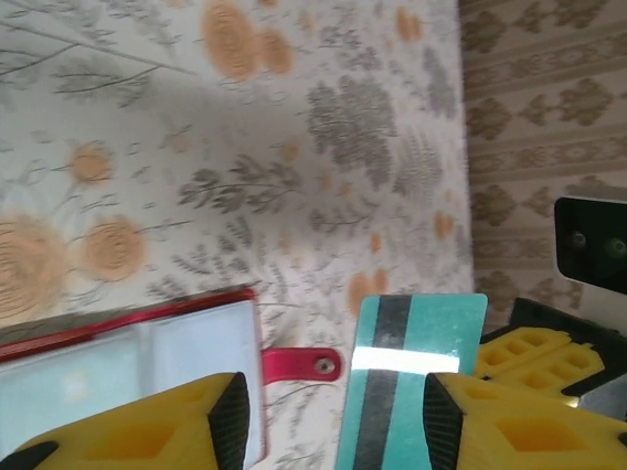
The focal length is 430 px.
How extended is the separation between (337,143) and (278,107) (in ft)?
0.239

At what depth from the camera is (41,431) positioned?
0.159m

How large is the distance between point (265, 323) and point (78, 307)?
0.385ft

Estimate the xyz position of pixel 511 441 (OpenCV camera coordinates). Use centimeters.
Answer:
(3.3, 3.5, 7.0)

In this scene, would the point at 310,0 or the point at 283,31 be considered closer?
the point at 283,31

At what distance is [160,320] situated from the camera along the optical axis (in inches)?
8.10

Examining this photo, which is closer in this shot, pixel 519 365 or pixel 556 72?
pixel 519 365

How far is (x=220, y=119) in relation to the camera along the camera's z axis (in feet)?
0.813

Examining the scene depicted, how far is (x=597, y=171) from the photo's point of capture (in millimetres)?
599

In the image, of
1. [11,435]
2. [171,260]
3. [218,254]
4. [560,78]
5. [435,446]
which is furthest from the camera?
[560,78]

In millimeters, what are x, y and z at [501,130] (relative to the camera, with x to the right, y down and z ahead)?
(302, -167, 677)

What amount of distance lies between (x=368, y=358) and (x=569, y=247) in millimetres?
124

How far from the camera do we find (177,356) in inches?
8.29

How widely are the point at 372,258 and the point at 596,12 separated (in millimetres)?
526

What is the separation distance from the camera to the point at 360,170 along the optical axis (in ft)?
1.241

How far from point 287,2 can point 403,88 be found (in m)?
0.198

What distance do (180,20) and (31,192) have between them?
0.120 meters

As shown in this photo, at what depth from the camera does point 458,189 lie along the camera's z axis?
24.05 inches

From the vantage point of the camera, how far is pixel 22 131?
0.166m

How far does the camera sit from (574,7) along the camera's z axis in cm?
60.8

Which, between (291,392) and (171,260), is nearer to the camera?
(171,260)

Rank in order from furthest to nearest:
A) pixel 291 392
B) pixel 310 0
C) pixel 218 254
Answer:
1. pixel 310 0
2. pixel 291 392
3. pixel 218 254

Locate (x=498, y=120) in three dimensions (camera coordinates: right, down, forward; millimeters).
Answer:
(298, -184, 680)
